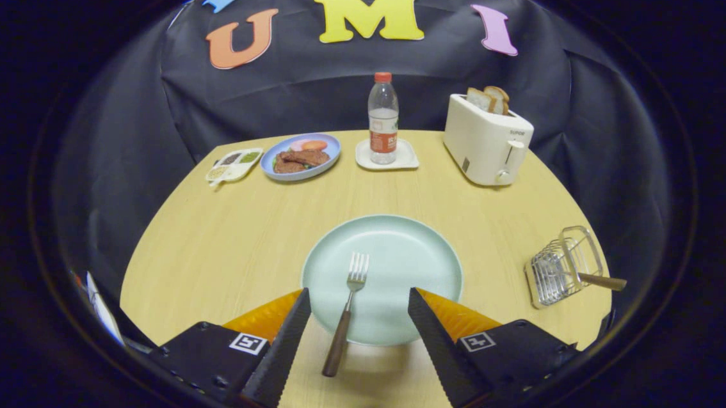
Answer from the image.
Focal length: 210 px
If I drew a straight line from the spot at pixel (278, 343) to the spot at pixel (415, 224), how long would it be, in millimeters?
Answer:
Approx. 262 mm.
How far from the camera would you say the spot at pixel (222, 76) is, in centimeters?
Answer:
Approx. 49.5 cm.
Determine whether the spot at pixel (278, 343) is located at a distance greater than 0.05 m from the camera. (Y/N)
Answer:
Y.
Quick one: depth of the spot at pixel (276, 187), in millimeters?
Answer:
Approx. 428 mm.
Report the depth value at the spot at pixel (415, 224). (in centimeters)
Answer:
Approx. 29.8 cm.
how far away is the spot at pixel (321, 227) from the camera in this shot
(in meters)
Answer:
Approx. 0.336 m.
